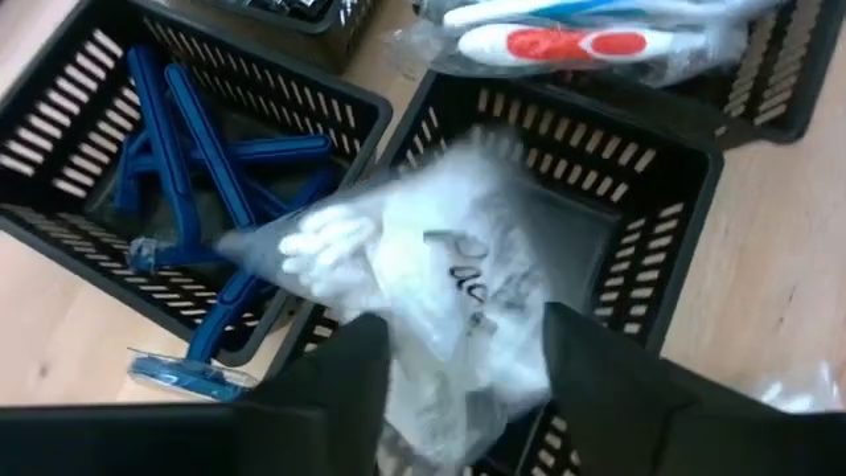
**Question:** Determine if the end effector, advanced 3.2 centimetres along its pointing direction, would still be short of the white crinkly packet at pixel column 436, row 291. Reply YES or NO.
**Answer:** NO.

